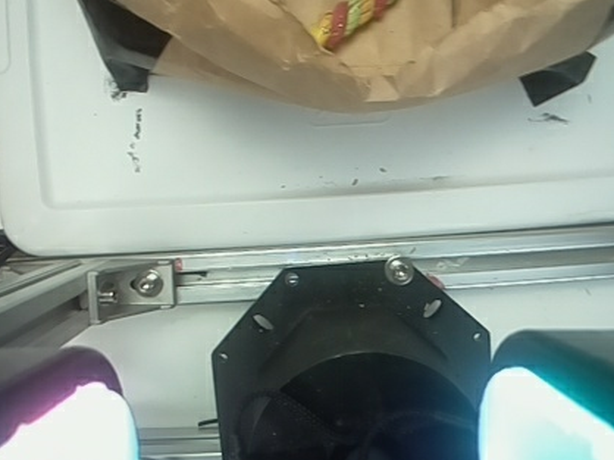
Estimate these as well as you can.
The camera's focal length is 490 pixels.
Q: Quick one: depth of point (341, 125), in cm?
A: 27.5 centimetres
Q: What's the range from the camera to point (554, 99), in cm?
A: 27.5 centimetres
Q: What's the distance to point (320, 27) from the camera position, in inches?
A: 10.4 inches
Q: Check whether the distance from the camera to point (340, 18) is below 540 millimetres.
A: Yes
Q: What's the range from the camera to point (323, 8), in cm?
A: 26.9 centimetres
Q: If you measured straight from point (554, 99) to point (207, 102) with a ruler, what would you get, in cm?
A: 19.9 centimetres
